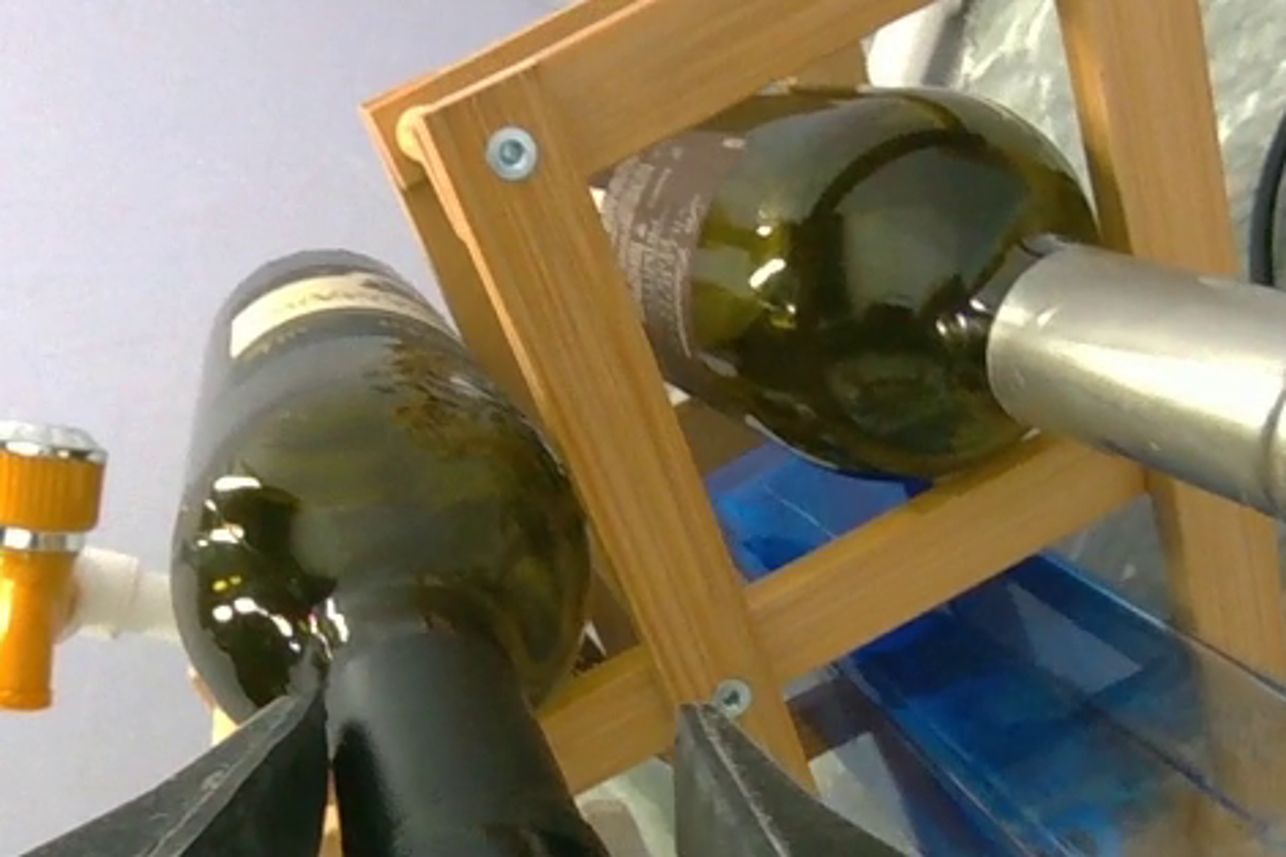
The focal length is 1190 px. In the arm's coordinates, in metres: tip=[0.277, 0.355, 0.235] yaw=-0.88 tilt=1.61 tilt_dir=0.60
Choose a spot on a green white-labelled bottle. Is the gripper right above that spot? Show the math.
Green white-labelled bottle: at (886, 304)
Where the gripper would land: (497, 721)
Offset right in the image ≈ 0.032 m
Offset up in the image ≈ 0.085 m
Image right, in the arm's axes = (cos(yaw), sin(yaw)) = (cos(-0.88), sin(-0.88)) = (0.637, -0.771)
Image up, in the arm's axes = (-sin(yaw), cos(yaw)) = (0.771, 0.637)
Move = offset right × image right + offset up × image up = 0.032 × (0.637, -0.771) + 0.085 × (0.771, 0.637) = (0.086, 0.029) m
Target = tip + move = (0.277, 0.355) + (0.086, 0.029) = (0.363, 0.384) m
Length of the move = √(0.086² + 0.029²) = 0.091 m
Lined up (within 0.02 m)? 0.091 ≥ 0.02, so no
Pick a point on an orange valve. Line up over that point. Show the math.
Orange valve: at (34, 476)
Where the gripper would land: (497, 721)
Offset right in the image ≈ -0.152 m
Offset up in the image ≈ 0.174 m
Image right, in the arm's axes = (cos(yaw), sin(yaw)) = (cos(-0.88), sin(-0.88)) = (0.637, -0.771)
Image up, in the arm's axes = (-sin(yaw), cos(yaw)) = (0.771, 0.637)
Move = offset right × image right + offset up × image up = -0.152 × (0.637, -0.771) + 0.174 × (0.771, 0.637) = (0.037, 0.228) m
Target = tip + move = (0.277, 0.355) + (0.037, 0.228) = (0.314, 0.583) m
Length of the move = √(0.037² + 0.228²) = 0.231 m
Already lined up (within 0.02 m)? 0.231 ≥ 0.02, so no
